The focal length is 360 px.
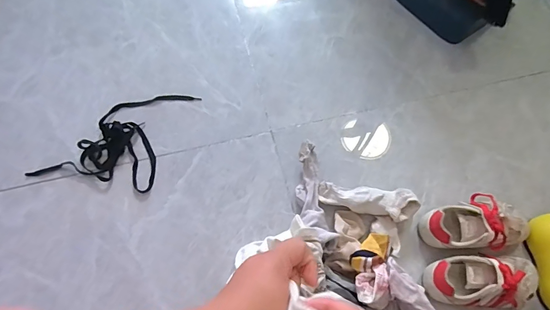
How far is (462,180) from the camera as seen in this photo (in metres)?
0.76

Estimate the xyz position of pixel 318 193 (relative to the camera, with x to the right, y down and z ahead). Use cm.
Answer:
(8.5, 7.6, 69.6)

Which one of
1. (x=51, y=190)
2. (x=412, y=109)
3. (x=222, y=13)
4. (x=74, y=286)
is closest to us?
(x=74, y=286)

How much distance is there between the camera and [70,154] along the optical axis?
0.75 meters

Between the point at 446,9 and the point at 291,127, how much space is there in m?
0.48

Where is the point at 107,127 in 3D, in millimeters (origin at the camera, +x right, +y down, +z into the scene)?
(-354, -58, 766)

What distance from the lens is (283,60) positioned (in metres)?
0.87

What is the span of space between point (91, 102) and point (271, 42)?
1.445ft

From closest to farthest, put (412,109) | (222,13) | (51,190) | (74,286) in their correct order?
(74,286) → (51,190) → (412,109) → (222,13)

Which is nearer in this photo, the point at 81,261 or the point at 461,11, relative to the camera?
the point at 81,261

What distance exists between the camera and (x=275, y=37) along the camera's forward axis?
0.90m

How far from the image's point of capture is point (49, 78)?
0.83 m

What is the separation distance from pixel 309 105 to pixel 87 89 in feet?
1.66

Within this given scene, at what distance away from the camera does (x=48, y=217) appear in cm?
70.3

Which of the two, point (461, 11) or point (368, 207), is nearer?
point (368, 207)

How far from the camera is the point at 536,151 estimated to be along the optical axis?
0.79m

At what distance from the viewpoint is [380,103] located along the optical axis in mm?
825

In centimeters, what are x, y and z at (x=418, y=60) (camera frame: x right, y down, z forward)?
(35.3, -23.3, 88.7)

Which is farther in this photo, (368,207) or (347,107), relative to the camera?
(347,107)

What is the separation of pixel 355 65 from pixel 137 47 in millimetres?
528

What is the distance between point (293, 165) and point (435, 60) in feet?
1.50

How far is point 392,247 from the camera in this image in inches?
25.43

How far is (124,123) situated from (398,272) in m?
0.62
